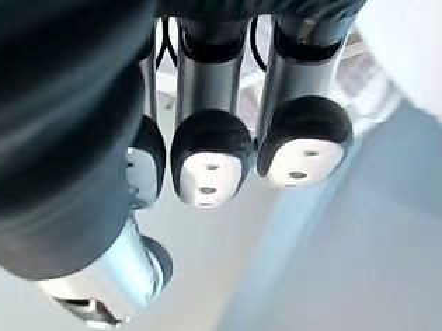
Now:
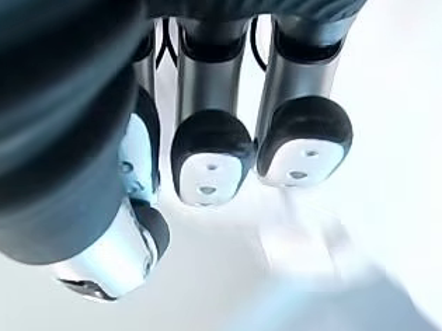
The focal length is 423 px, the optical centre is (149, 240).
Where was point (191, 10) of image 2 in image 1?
on the gripper
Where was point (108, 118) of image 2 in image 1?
on the gripper
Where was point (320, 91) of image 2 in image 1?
on the gripper
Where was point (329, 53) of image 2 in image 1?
on the gripper
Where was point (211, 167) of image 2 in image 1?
moved
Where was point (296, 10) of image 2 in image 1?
on the gripper
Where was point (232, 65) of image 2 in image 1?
on the gripper
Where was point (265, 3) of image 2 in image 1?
on the gripper
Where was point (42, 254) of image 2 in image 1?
on the gripper
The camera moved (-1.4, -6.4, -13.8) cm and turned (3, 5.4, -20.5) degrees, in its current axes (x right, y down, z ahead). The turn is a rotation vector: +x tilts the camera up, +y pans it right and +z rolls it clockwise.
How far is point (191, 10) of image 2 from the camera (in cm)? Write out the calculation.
Match in image 1: it moves with the camera, so can't triangulate
Depth: about 8.2 cm
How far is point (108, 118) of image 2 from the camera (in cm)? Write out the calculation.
Match in image 1: it moves with the camera, so can't triangulate
Depth: about 6.0 cm
